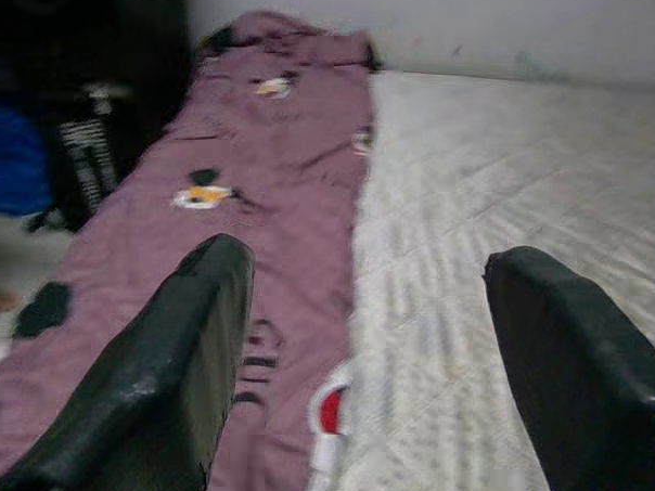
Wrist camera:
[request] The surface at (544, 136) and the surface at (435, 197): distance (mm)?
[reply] about 412 millimeters
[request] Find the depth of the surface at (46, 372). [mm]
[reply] about 476 millimeters
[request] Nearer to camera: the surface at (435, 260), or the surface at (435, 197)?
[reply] the surface at (435, 260)
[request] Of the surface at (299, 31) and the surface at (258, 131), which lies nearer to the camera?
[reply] the surface at (258, 131)
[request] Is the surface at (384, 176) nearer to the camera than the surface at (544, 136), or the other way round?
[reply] the surface at (384, 176)
